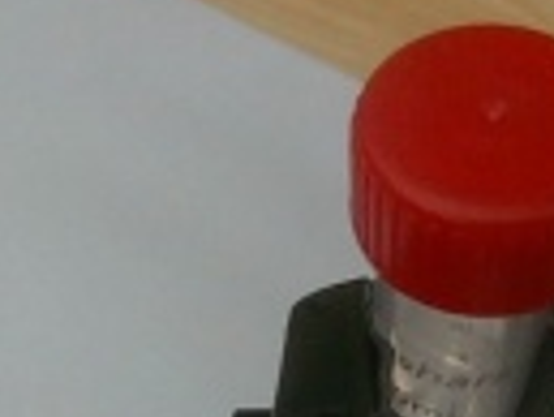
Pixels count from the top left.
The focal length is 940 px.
- less depth (the spot at column 246, row 79 vs the spot at column 431, row 242): the spot at column 431, row 242
- depth reading for the spot at column 45, row 135: 24 cm
- real distance the spot at column 332, row 27 to the spot at column 246, row 79: 5 cm
- measured distance the spot at column 113, row 242 to the spot at column 440, row 49: 17 cm
- estimated depth of the spot at column 332, row 27: 29 cm
